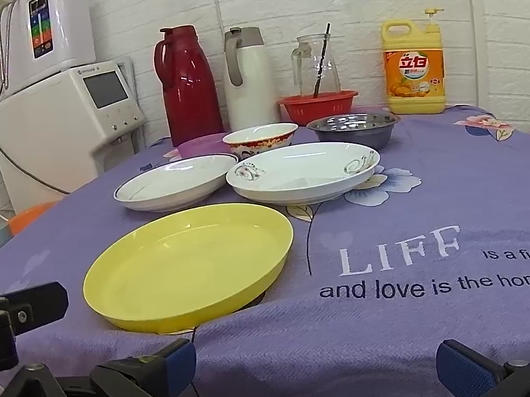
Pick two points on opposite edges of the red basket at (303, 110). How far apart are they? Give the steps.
True size ≈ 14.3 cm
Opposite edges: (287, 112), (351, 104)
Size in the image = sqrt((351 - 287)^2 + (112 - 104)^2) = 64 px
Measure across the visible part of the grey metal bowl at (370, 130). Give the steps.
True size ≈ 11.6 cm
Opposite edges: (312, 129), (391, 132)
Size in the image = sqrt((391 - 312)^2 + (132 - 129)^2) = 79 px
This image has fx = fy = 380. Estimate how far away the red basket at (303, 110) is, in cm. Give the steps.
Distance from the camera = focal length * true size / size in the image = 380 * 14.3 / 64 = 84.9 cm
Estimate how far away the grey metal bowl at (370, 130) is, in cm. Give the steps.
Distance from the camera = focal length * true size / size in the image = 380 * 11.6 / 79 = 55.8 cm
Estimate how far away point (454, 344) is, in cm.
12.0
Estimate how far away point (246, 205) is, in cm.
35.6
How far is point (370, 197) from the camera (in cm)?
38.9
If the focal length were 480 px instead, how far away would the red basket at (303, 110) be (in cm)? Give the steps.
Distance from the camera = focal length * true size / size in the image = 480 * 14.3 / 64 = 107.2 cm
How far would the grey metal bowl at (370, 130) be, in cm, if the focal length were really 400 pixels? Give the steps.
Distance from the camera = focal length * true size / size in the image = 400 * 11.6 / 79 = 58.7 cm
